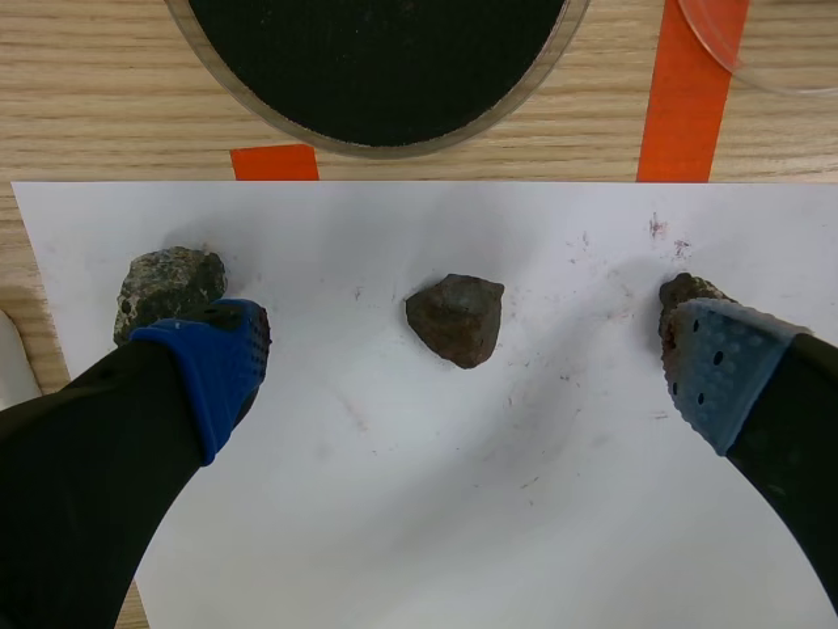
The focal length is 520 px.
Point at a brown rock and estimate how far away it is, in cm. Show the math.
Location: (455, 319)
Edges: (404, 309), (499, 328)
Apparent span = sqrt((499 - 404)^2 + (328 - 309)^2) = 97 px
Actual span ≈ 2.5 cm
Depth = focal length * actual span / apparent span = 520 * 2.5 / 97 = 13.4 cm
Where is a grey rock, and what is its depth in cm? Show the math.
Location: (168, 283)
Edges: (117, 306), (222, 260)
Apparent span = sqrt((222 - 117)^2 + (306 - 260)^2) = 115 px
Actual span ≈ 2.6 cm
Depth = focal length * actual span / apparent span = 520 * 2.6 / 115 = 11.8 cm
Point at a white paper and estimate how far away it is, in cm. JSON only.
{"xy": [432, 526], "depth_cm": 17.9}
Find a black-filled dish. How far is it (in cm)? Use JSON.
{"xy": [381, 67], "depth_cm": 11.6}
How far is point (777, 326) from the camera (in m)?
0.082
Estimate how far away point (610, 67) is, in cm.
12.2
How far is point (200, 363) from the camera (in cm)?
9.0
